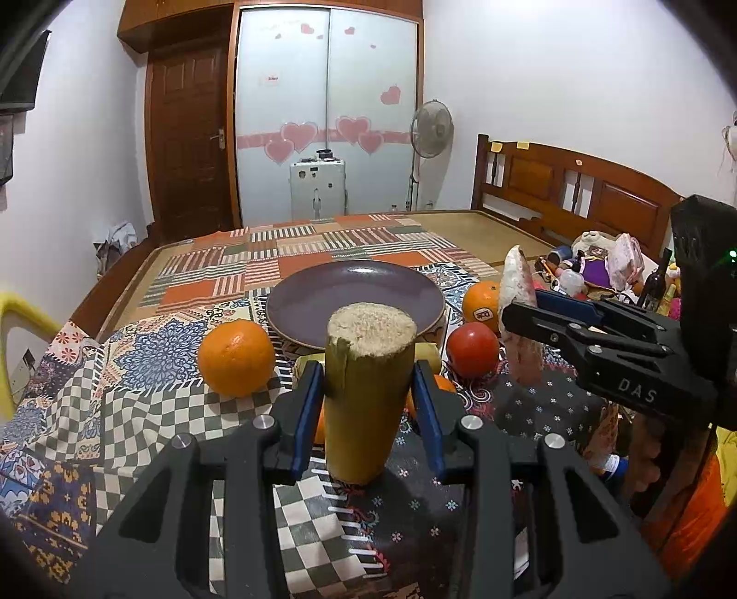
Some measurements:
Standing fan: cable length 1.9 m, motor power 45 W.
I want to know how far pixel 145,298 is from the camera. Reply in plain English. Close to 69.1cm.
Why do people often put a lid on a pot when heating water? A lid keeps heat in, so the water boils sooner and less energy is used.
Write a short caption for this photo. Robot grippers handle produce over a patterned cloth in a bedroom.
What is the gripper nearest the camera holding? A thick yellow-green cylindrical piece of produce
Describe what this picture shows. A gripper holds a thick yellow-green cylindrical piece of produce above a bed covered in patterned cloth, with oranges, a round red fruit or vegetable and a dark plate nearby, while a second black gripper holds a pale, elongated item on the right.
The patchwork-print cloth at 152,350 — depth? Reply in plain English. 25.1cm from the camera.
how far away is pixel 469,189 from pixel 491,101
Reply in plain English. About 64.8cm, straight-line.
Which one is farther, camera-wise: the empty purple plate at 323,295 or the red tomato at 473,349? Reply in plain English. It would be the empty purple plate.
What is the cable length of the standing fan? The standing fan's cable length is 1.9 m.
